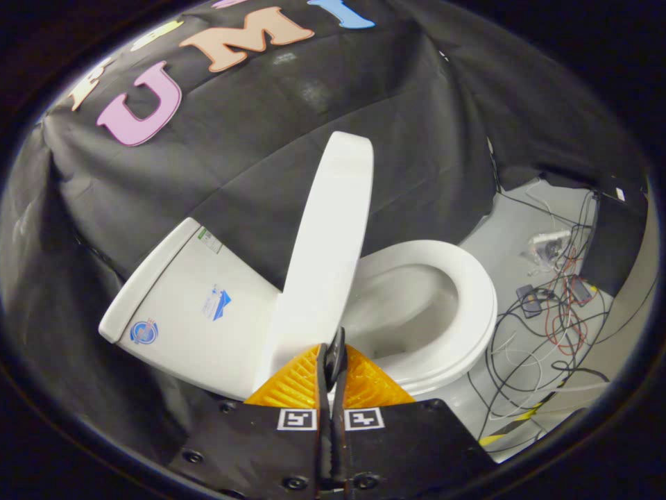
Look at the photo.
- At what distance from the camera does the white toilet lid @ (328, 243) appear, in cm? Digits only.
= 12.4
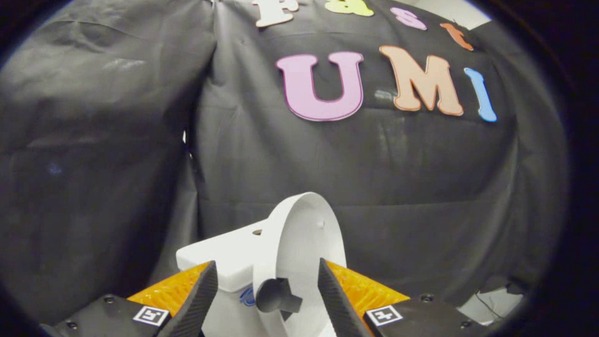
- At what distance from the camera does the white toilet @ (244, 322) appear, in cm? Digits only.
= 21.1
